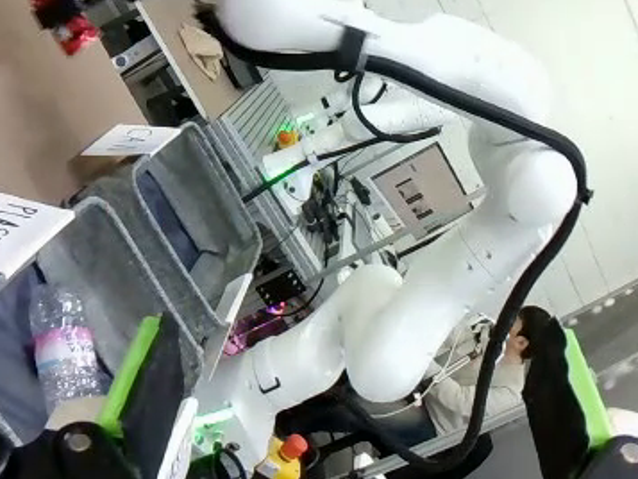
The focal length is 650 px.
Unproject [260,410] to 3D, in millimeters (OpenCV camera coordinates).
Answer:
(-90, 268, 988)

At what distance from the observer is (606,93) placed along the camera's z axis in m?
3.273

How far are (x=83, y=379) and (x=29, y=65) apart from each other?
1.443 ft

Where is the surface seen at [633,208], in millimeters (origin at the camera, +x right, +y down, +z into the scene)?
(1867, -156, 3542)

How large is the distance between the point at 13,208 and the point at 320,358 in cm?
53.8

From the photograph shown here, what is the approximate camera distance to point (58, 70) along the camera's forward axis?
2.752 feet

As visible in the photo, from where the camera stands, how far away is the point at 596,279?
147.51 inches

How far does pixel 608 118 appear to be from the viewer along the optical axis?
131.19 inches

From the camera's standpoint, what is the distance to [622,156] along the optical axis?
3416 millimetres

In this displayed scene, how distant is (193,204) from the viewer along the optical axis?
931 millimetres

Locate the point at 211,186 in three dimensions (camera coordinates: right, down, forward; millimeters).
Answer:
(-156, -76, 935)

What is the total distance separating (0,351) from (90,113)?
430 millimetres

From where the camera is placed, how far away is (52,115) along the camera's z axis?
78.4cm

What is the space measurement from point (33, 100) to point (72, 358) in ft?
1.189

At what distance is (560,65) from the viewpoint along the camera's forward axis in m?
3.233

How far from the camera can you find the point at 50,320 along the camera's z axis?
591 mm

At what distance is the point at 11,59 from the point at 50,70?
0.088m
